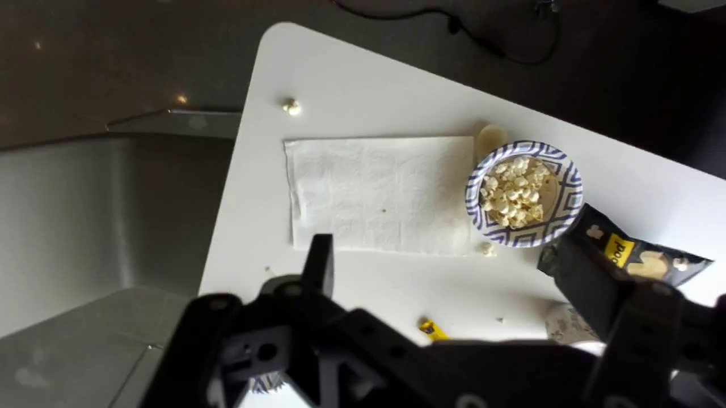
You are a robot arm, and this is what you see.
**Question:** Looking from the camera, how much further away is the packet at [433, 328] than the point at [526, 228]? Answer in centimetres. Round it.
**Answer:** 9 cm.

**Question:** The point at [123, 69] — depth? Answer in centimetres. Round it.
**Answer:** 150 cm.

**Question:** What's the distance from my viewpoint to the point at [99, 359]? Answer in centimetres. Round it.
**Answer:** 185 cm.

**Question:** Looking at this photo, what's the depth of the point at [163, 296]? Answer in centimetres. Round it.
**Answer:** 168 cm.

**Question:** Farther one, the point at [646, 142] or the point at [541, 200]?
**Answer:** The point at [646, 142].

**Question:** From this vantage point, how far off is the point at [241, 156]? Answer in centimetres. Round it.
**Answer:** 65 cm.

